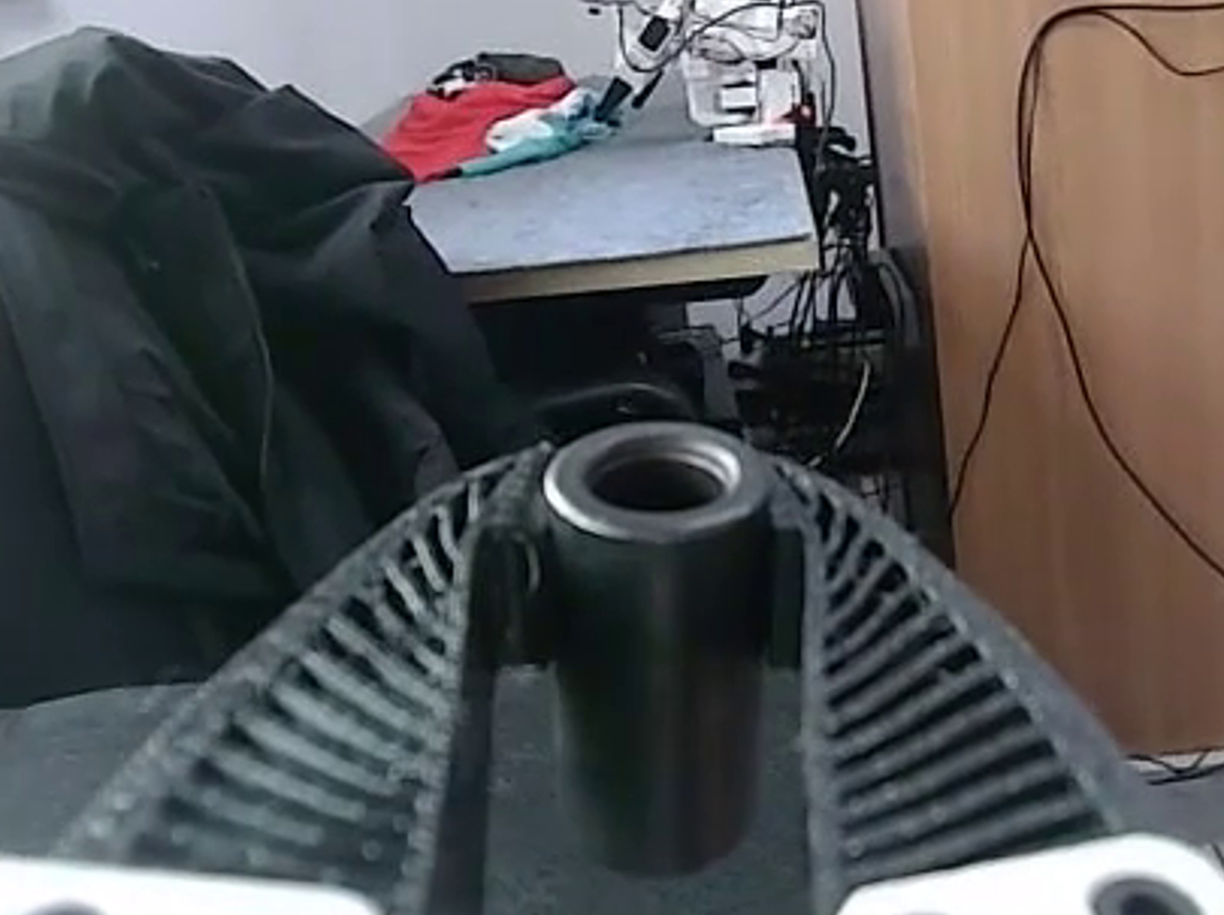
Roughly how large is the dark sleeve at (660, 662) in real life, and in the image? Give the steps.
Physical size ≈ 4.3 cm
Edges: (660, 424), (660, 877)
Size in pixels = 877 - 424 = 453 px
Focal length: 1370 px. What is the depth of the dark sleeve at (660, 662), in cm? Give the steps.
Depth = focal length * physical size / size in pixels = 1370 * 4.3 / 453 = 13.0 cm
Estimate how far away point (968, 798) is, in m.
0.09
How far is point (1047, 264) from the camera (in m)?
1.20
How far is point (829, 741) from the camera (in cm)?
9.4
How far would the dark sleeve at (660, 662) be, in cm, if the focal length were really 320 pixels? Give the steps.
Depth = focal length * physical size / size in pixels = 320 * 4.3 / 453 = 3.0 cm
